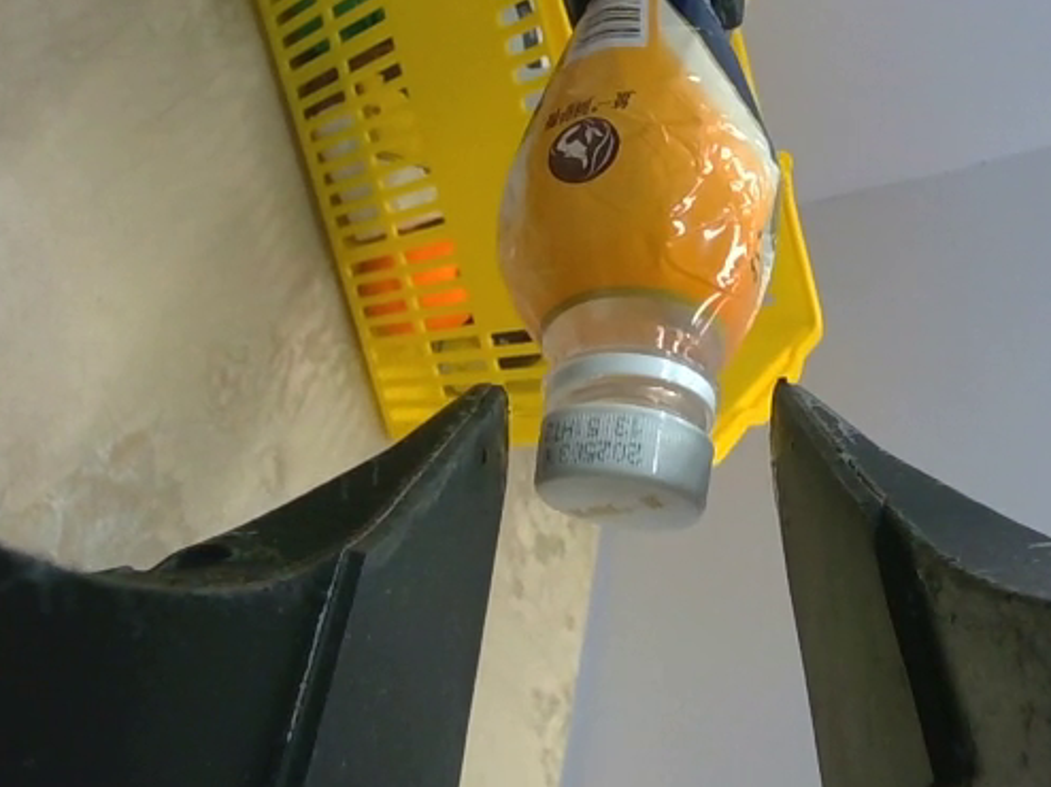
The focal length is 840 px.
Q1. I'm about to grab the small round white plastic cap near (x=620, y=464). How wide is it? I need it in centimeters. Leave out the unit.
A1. 2.9

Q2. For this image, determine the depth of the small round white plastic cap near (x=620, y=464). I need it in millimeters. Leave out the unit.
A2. 134

